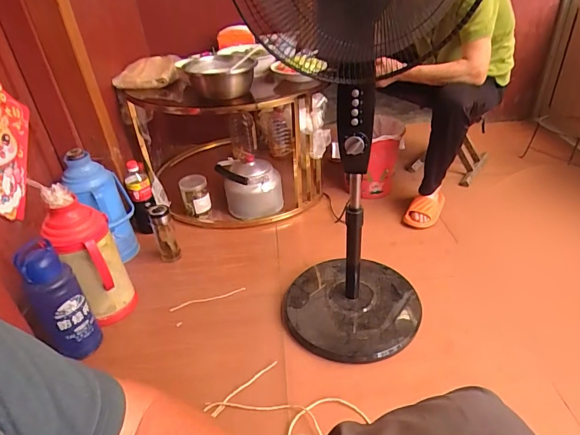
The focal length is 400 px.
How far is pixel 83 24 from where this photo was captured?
1345mm

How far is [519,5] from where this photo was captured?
1519mm

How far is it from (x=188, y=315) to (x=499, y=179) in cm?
127.2

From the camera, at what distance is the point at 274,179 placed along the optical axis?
4.689 ft

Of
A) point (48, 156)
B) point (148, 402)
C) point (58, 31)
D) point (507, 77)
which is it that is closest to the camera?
point (148, 402)

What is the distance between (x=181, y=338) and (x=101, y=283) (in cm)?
24.6

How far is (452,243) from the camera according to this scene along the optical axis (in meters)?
1.317

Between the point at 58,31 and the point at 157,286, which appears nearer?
the point at 58,31

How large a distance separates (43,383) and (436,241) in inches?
48.63

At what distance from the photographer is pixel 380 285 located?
113.3 centimetres

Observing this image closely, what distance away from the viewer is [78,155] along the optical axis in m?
1.137

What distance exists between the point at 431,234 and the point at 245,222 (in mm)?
642

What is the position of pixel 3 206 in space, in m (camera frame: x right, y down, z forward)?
(-0.675, -0.026, 0.984)

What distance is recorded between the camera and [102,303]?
1070 mm

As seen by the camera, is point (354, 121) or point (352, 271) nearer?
point (354, 121)

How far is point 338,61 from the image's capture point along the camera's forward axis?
2.165 feet

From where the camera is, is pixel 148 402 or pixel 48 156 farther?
pixel 48 156

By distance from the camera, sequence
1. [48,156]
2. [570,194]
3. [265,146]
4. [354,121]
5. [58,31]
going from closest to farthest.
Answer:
[354,121] → [58,31] → [48,156] → [570,194] → [265,146]

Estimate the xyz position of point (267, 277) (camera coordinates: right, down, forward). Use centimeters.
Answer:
(-6.5, 18.0, 121.8)

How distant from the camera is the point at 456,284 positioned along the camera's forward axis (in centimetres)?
116.7

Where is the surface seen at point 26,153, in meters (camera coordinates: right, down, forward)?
(-0.686, -0.166, 1.086)

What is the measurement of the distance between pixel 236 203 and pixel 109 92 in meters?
0.537

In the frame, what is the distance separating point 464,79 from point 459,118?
0.117m
